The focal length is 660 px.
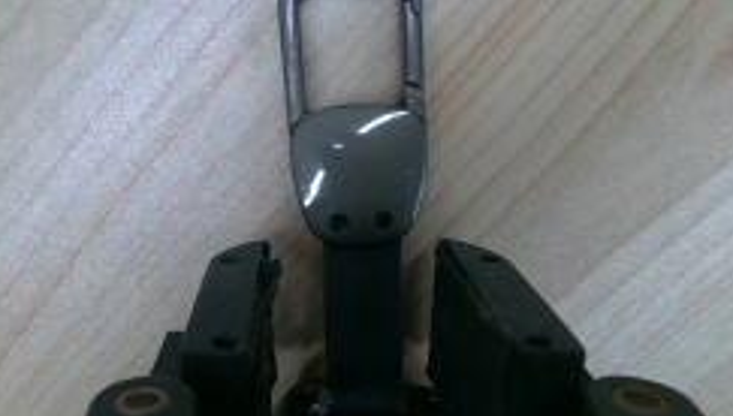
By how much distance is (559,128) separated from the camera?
0.362 feet

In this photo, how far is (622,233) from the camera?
11.4 centimetres

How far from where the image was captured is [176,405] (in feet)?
0.21

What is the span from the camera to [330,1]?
104 millimetres

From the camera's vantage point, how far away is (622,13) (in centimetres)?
10.8

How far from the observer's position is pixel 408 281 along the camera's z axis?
114 mm

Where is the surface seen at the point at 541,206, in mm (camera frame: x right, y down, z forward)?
(28, 0, 113)

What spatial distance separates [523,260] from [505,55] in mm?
34

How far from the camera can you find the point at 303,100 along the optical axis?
103 mm

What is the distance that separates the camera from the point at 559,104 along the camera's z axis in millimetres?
110

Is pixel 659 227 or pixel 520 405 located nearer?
pixel 520 405

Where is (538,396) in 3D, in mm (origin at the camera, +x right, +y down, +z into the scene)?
(18, 21, 72)

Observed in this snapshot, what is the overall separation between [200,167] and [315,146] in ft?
0.07

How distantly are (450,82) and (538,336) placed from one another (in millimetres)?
49

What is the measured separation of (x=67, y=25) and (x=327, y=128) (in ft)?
0.15
